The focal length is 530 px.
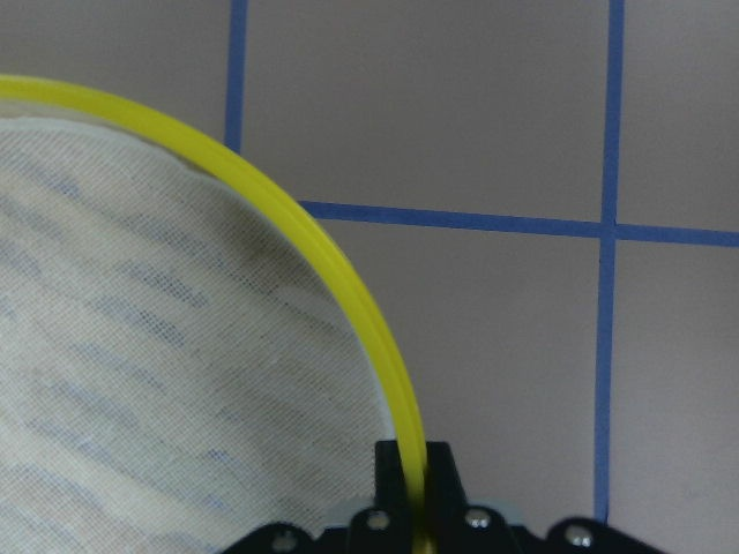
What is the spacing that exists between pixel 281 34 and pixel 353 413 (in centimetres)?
25.5

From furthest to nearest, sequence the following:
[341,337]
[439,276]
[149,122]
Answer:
[439,276], [341,337], [149,122]

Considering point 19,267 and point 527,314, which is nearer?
point 19,267

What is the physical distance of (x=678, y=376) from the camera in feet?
1.09

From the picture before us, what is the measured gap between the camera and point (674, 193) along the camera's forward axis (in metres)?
0.34

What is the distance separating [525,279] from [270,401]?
21.0 cm

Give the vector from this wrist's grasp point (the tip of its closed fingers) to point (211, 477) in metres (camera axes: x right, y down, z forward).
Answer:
(-0.062, 0.003, 0.005)

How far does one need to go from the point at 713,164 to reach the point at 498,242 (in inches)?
5.85

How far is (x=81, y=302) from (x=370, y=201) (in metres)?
0.19

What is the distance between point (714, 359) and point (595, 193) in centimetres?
12.9

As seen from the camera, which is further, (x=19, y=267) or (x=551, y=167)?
(x=551, y=167)

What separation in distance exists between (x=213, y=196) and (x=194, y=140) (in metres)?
0.03

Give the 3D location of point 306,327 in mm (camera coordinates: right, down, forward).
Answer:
(-20, 16, 155)

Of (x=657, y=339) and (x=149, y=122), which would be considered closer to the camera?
(x=149, y=122)

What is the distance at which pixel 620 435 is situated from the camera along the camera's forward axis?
1.082 ft

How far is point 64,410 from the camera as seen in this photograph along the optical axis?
165 mm

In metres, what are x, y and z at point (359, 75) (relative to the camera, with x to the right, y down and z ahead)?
(-0.010, -0.121, 0.325)

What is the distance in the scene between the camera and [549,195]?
1.085 feet

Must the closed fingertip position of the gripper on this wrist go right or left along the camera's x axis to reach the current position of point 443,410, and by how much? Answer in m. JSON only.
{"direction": "right", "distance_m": 0.029}

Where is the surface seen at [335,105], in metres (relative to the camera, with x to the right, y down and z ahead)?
(-0.025, -0.102, 0.324)

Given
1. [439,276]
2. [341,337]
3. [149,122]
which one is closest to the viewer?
[149,122]

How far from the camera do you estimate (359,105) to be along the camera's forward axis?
0.33 metres

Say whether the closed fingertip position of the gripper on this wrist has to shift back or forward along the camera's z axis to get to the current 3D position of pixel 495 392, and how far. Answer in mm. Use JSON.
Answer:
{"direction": "forward", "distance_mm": 161}

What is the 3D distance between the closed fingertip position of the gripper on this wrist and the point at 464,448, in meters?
0.17

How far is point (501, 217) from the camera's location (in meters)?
0.33

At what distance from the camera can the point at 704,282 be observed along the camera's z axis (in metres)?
0.34

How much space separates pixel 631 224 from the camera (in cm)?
33.4
